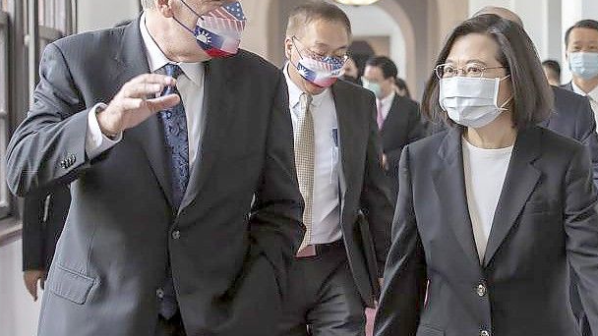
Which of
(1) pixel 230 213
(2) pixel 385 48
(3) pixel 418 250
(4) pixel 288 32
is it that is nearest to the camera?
(1) pixel 230 213

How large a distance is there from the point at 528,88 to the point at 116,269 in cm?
123

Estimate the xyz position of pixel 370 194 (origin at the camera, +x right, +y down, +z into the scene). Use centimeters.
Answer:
(28, 10, 461)

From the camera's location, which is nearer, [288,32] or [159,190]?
[159,190]

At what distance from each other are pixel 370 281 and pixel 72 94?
205 cm

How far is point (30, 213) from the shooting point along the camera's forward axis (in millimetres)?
4635

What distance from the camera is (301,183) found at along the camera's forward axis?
439 cm

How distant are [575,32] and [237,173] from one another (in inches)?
174

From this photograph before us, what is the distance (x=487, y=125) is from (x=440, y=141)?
14 cm

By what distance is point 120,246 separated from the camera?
2575mm

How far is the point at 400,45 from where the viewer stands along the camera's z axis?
33223 millimetres

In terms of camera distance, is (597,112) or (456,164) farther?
(597,112)

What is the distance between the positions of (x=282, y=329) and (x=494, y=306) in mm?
1310

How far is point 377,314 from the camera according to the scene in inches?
125

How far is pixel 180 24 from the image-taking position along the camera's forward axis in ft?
8.69

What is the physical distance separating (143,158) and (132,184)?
0.06 meters

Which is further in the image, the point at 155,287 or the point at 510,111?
the point at 510,111

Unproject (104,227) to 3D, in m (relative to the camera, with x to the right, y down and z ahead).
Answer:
(-0.42, 0.13, 2.58)

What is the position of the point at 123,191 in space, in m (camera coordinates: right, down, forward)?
(-0.38, 0.05, 2.58)

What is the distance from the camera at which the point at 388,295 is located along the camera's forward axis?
3.15 metres

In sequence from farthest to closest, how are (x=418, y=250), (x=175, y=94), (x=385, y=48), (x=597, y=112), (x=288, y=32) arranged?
(x=385, y=48) > (x=597, y=112) > (x=288, y=32) > (x=418, y=250) > (x=175, y=94)

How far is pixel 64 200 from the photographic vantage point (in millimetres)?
4677

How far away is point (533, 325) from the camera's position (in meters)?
3.06
